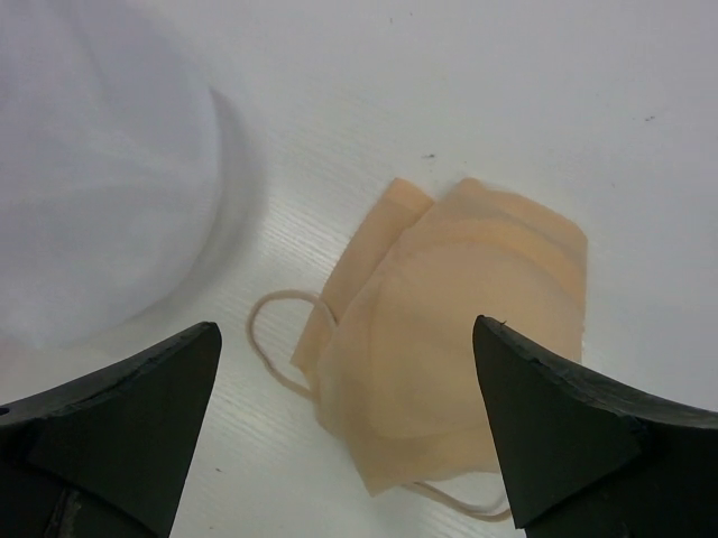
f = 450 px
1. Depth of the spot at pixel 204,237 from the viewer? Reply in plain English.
Its depth is about 29.5 cm.
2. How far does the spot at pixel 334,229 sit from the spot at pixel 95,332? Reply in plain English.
17.5 cm or so.
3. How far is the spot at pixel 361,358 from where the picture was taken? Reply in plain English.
About 28.1 cm from the camera.
